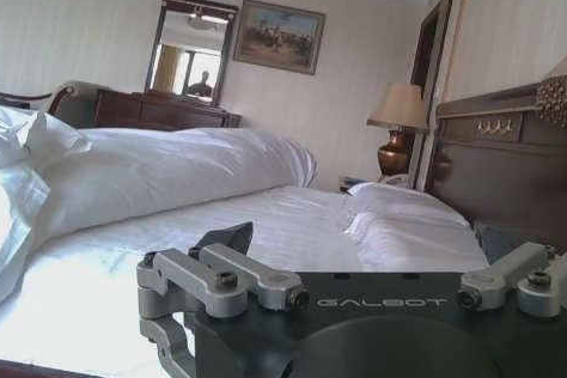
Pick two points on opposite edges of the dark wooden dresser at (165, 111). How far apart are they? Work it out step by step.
Actual size: about 116.8 cm
Opposite edges: (96, 108), (233, 114)
Size in pixels = sqrt((233 - 96)^2 + (114 - 108)^2) = 137 px
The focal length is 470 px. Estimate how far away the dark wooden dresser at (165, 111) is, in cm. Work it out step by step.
Depth = focal length * actual size / size in pixels = 470 * 116.8 / 137 = 400.7 cm
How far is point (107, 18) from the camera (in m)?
4.500
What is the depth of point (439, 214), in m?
1.891
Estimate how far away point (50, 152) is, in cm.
108.6
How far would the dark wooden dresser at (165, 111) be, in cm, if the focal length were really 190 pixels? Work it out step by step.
Depth = focal length * actual size / size in pixels = 190 * 116.8 / 137 = 162.0 cm
